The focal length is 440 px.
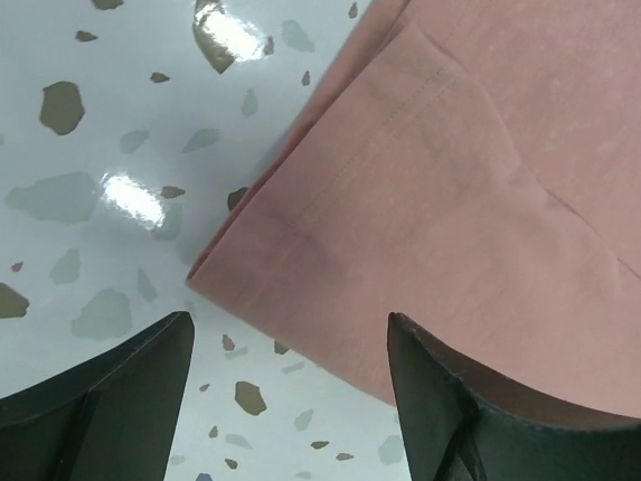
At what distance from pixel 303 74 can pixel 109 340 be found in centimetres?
13.6

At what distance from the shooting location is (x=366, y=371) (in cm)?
20.9

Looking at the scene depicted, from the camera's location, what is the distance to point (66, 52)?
149mm

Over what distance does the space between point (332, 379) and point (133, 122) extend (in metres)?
0.142

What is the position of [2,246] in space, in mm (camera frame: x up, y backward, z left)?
(-2, -165, 123)

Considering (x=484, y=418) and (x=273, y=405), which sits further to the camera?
(x=273, y=405)

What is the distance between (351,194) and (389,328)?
61 mm

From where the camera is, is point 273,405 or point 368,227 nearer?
point 368,227

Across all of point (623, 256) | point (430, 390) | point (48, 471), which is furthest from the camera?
point (623, 256)

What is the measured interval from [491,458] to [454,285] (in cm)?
14.1

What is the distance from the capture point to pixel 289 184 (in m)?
0.176

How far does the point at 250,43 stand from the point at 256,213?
6.3 cm

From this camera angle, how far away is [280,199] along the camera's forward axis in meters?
0.177

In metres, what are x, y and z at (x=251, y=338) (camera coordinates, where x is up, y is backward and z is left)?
(-0.044, -0.194, 0.031)

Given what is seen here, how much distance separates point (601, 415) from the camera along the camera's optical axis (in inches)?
2.60

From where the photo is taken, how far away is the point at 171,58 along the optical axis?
15.5cm

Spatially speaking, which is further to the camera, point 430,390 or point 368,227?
point 368,227

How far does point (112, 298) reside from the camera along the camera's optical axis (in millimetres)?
178

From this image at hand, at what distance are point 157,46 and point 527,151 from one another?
6.03 inches

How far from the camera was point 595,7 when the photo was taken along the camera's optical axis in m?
0.173

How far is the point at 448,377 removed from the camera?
89 millimetres

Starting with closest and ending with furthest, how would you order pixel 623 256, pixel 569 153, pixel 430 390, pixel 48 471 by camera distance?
pixel 48 471, pixel 430 390, pixel 569 153, pixel 623 256

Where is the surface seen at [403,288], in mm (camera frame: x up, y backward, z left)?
(-22, -198, -37)
